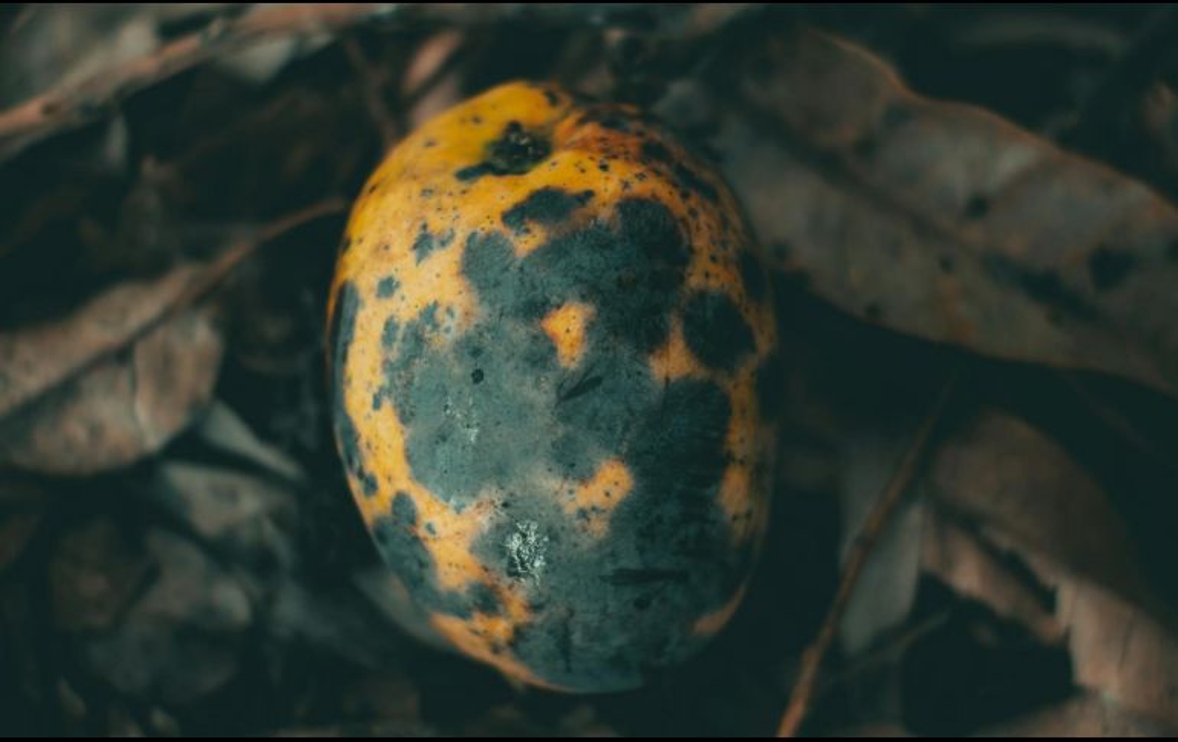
The brown leaf at [1034, 501] — depth?

Around 25.0 centimetres.

Report the depth value at the rotting mango at [557, 386].

Around 20.8 centimetres.

What is the Euclidean distance between the brown leaf at [1034, 501] and the twig at [860, 562]?

Around 3.4 centimetres.

Need to know the nearer one: point [1041, 80] or point [683, 565].

Point [683, 565].

